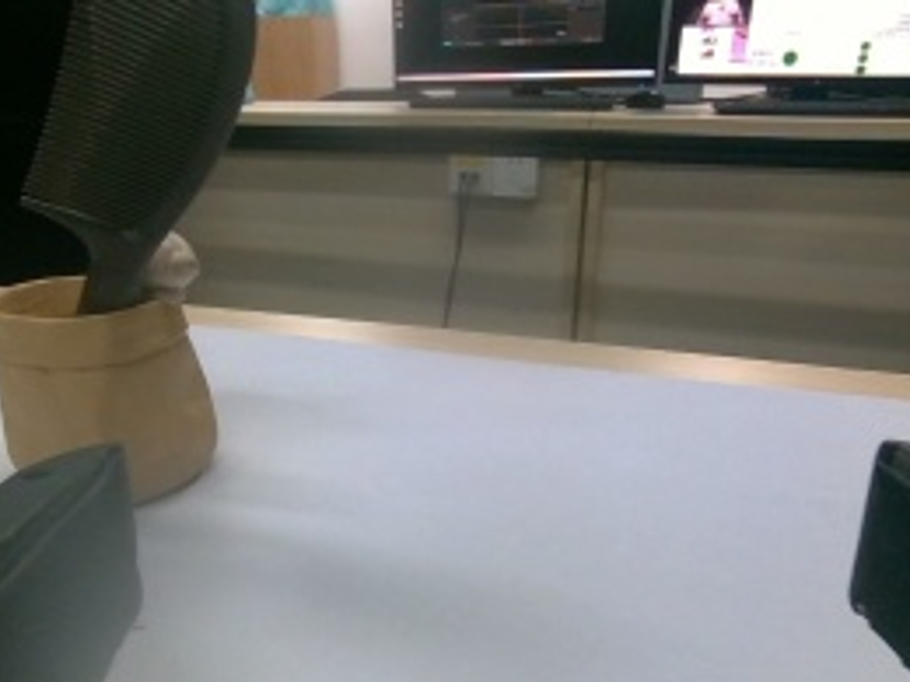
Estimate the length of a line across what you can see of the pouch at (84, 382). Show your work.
Actual size ≈ 7.4 cm
Endpoints: (0, 398), (196, 362)
Size in the image = √((196 - 0)² + (398 - 362)²) = 199 px
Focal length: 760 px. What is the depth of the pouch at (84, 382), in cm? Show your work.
Distance = focal length × actual size / size in the image = 760 × 7.4 / 199 = 28.3 cm
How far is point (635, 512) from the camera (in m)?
0.295
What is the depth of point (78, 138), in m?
0.239
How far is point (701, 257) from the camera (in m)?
1.441
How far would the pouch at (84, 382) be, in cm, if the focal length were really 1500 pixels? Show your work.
Distance = focal length × actual size / size in the image = 1500 × 7.4 / 199 = 55.8 cm
